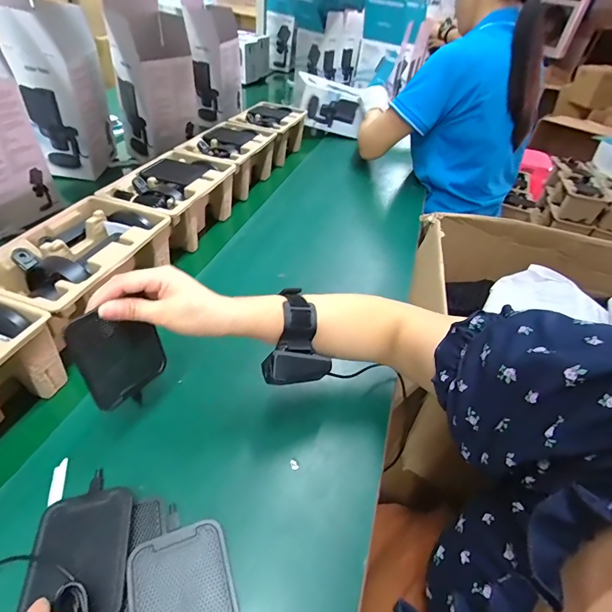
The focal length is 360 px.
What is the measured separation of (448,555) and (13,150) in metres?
0.815

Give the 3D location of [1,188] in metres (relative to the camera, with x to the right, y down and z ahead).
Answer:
(-0.506, -0.195, 0.604)

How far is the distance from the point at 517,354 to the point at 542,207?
1.698 meters

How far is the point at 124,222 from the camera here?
54.6 centimetres

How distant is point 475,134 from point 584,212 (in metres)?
0.798

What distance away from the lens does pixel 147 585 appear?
0.972 feet

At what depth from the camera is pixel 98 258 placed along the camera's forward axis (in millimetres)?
456

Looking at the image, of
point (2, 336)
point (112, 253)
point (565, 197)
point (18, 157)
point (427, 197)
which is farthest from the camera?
point (565, 197)

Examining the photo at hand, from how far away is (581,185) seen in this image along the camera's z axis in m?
1.370

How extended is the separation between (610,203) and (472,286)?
94.6cm

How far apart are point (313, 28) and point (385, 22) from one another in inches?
13.19

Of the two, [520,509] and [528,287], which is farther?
[528,287]

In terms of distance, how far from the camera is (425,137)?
89.5 cm

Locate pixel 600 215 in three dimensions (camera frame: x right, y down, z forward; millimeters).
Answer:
(1077, -329, 1328)

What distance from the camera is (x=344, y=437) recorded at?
43.9cm

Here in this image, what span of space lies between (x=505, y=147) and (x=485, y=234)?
1.042 feet

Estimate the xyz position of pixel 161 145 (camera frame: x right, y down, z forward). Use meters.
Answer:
(-0.352, -0.391, 0.883)

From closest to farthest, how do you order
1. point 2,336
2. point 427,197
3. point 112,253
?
point 2,336 < point 112,253 < point 427,197

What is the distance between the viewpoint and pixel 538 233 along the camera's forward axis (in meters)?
0.730

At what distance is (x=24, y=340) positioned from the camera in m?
0.367

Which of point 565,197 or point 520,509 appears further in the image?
point 565,197

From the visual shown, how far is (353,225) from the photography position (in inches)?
34.23

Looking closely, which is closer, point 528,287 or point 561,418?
point 561,418
